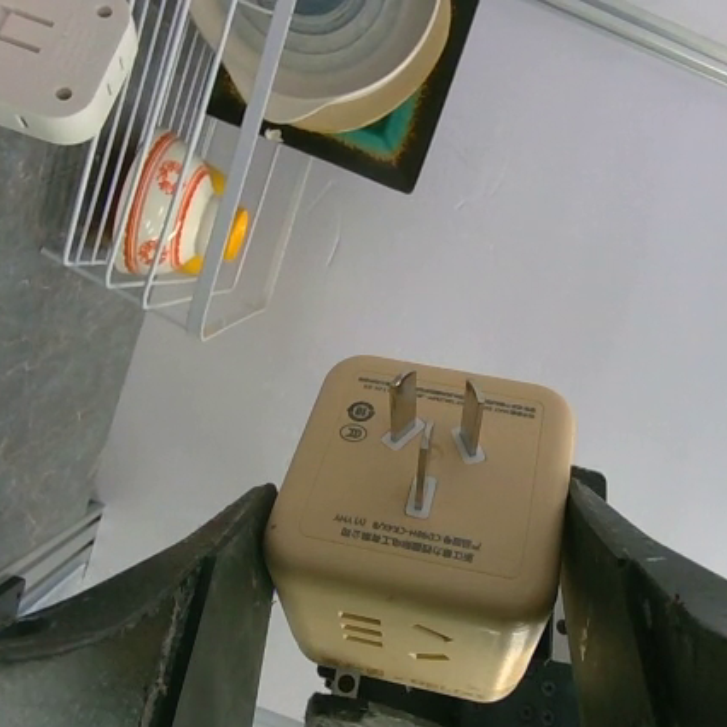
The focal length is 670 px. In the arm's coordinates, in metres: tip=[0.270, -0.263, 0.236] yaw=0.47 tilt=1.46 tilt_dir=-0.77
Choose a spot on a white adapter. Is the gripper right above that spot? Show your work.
White adapter: at (33, 67)
Where the gripper would land: left of the picture
Gap right in the picture ≈ 0.030 m
Gap up in the picture ≈ -0.155 m
Picture right, in the arm's axes = (cos(yaw), sin(yaw)) = (cos(0.47), sin(0.47)) = (0.892, 0.453)
Picture up, in the arm's axes = (-sin(yaw), cos(yaw)) = (-0.453, 0.892)
Move = gap right × picture right + gap up × picture up = 0.030 × (0.892, 0.453) + (-0.155) × (-0.453, 0.892) = (0.097, -0.125) m
Goal = tip + move = (0.270, -0.263) + (0.097, -0.125) = (0.367, -0.388) m
Distance to move = √(0.097² + (-0.125)²) = 0.158 m
Lined up (within 0.02 m)? 0.158 ≥ 0.02, so no
